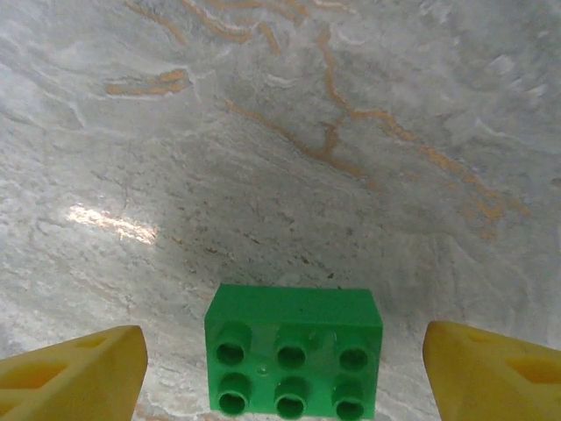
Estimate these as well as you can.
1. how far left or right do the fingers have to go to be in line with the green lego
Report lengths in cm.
right by 0.2 cm
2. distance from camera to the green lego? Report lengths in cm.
9.0 cm
